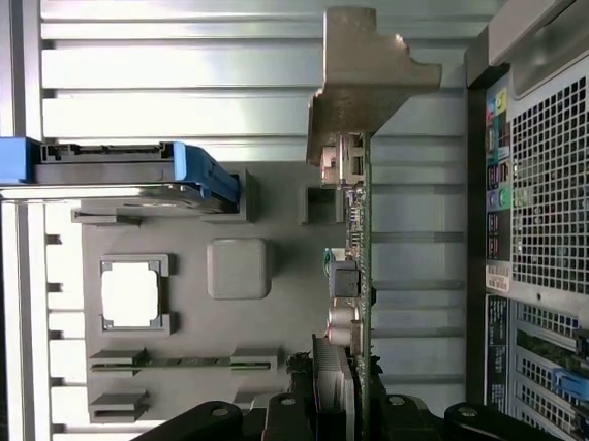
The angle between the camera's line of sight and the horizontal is 86 deg.
